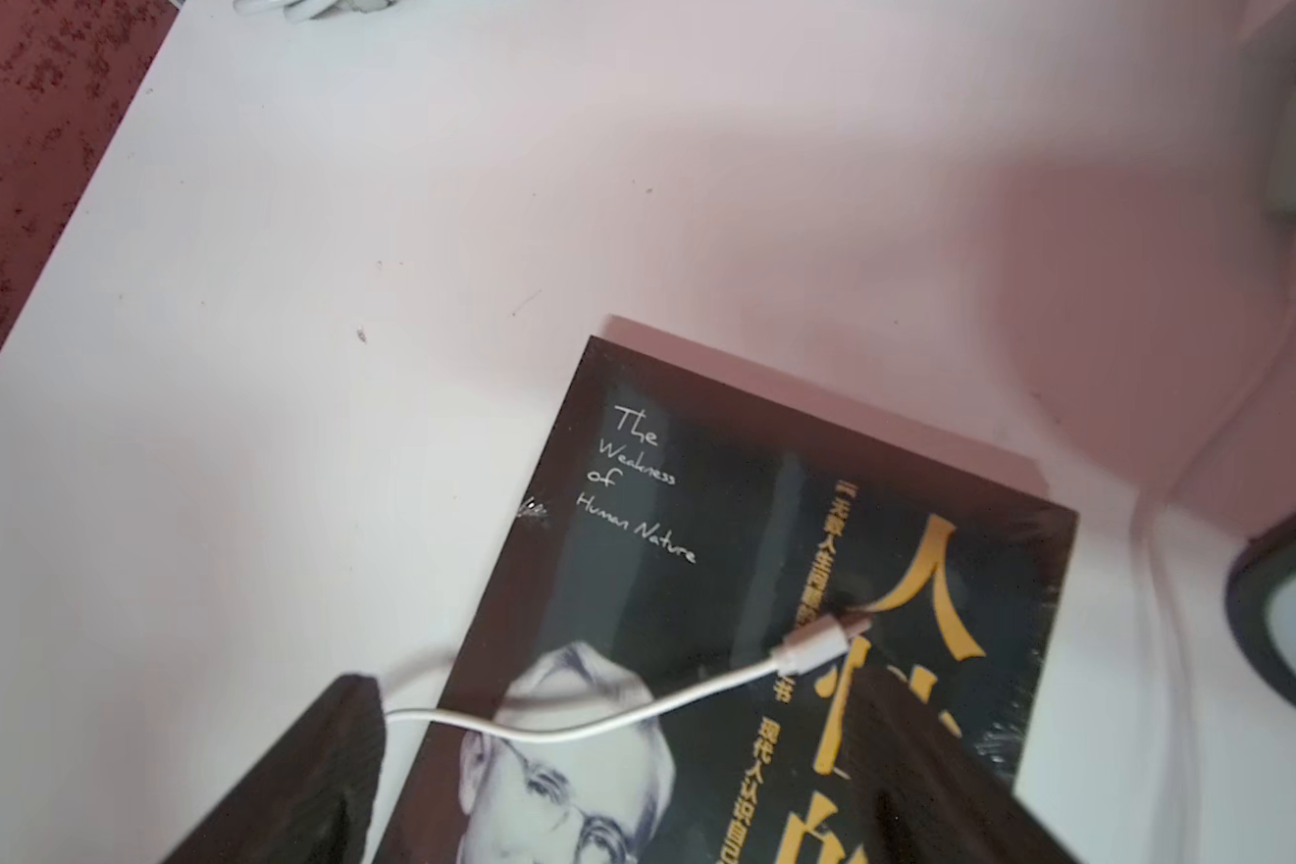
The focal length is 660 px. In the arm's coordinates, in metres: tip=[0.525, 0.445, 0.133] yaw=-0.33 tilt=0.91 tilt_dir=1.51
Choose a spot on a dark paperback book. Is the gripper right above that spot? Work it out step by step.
Dark paperback book: pixel (744, 778)
Spot straight below the gripper: (721, 679)
Gap right in the picture: about 0.004 m
Gap up in the picture: about -0.022 m
Picture right, in the arm's axes = (cos(yaw), sin(yaw)) = (cos(-0.33), sin(-0.33)) = (0.946, -0.324)
Picture up, in the arm's axes = (-sin(yaw), cos(yaw)) = (0.324, 0.946)
Move = gap right * picture right + gap up * picture up = 0.004 * (0.946, -0.324) + (-0.022) * (0.324, 0.946) = (-0.003, -0.022) m
Target = tip + move = (0.525, 0.445) + (-0.003, -0.022) = (0.522, 0.423) m
Distance to move = sqrt((-0.003)^2 + (-0.022)^2) = 0.022 m
Lined up (within 0.02 m)? 0.022 >= 0.02, so no
